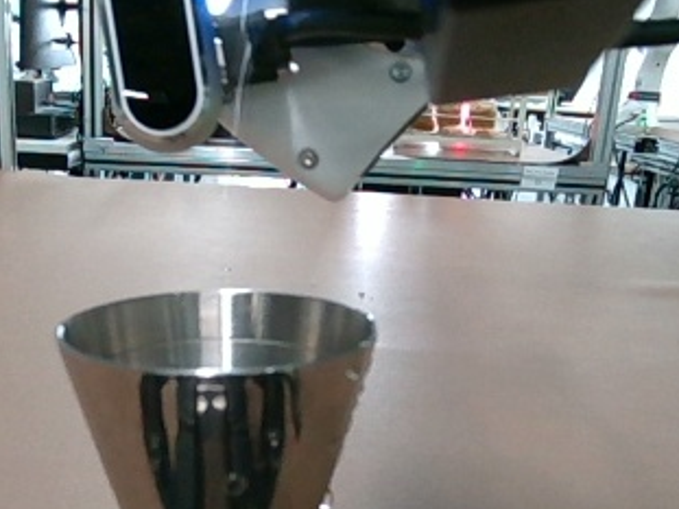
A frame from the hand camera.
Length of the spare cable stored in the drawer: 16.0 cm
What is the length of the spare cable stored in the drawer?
16.0 cm
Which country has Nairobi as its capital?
Kenya.
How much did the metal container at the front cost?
I can't tell its price from the photo.
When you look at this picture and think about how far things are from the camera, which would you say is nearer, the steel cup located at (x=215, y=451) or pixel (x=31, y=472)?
Looking at the steel cup located at (x=215, y=451) and pixel (x=31, y=472), the camera sits closer to the steel cup located at (x=215, y=451).
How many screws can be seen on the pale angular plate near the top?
Two screws.
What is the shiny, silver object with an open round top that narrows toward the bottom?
It is a steel cup.
